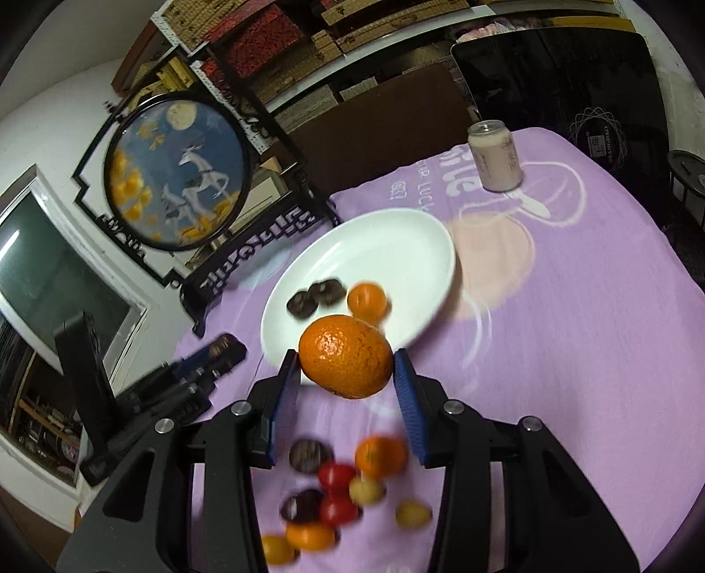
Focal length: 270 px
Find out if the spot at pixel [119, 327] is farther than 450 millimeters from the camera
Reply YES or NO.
YES
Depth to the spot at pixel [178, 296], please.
Somewhere near 126.6 centimeters.
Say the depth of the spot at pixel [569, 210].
I'd estimate 22.7 centimeters.
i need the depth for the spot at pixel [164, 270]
The camera is 121.6 centimeters from the spot at pixel [164, 270].
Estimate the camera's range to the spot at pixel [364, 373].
The spot at pixel [364, 373] sits about 10.5 centimeters away.
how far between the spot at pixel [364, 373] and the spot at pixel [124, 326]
Close to 152.0 centimeters.
